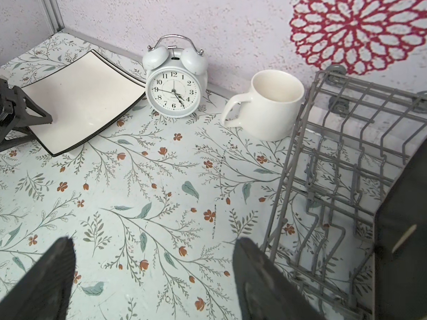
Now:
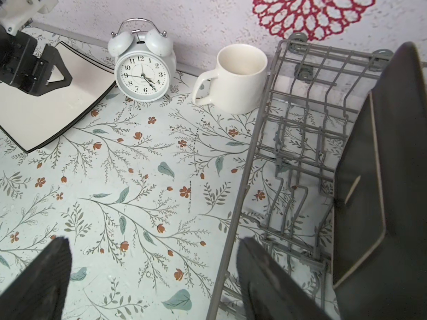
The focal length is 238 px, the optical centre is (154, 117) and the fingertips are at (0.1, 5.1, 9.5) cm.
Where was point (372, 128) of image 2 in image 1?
out of view
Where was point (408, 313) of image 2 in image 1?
out of view
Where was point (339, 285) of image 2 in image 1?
out of view
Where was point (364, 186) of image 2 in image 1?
[419, 237]
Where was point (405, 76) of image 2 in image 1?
out of view
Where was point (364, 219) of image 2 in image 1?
[417, 274]
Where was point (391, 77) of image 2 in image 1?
out of view
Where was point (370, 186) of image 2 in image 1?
out of view
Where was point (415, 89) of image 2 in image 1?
out of view
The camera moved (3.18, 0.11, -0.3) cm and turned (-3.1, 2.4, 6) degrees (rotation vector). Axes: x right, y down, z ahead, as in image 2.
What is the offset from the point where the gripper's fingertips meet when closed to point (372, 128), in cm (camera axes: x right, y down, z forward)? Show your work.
Same point in image 1: out of view, so can't triangulate
Estimated depth ≈ 20.1 cm
Right of the camera ≈ 18.5 cm
Down from the camera ≈ 0.8 cm
Offset = (right, down, depth) − fingertips = (18.5, 0.8, 20.1) − (0.1, 5.1, 9.5) = (18.4, -4.3, 10.6) cm
Between the fingers? no
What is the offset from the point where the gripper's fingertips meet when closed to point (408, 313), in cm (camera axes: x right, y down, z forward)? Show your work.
Same point in image 1: out of view, so can't triangulate
Estimated depth ≈ 13.9 cm
Right of the camera ≈ 14.9 cm
Down from the camera ≈ 10.7 cm
Offset = (right, down, depth) − fingertips = (14.9, 10.7, 13.9) − (0.1, 5.1, 9.5) = (14.8, 5.6, 4.4) cm
Between the fingers? no
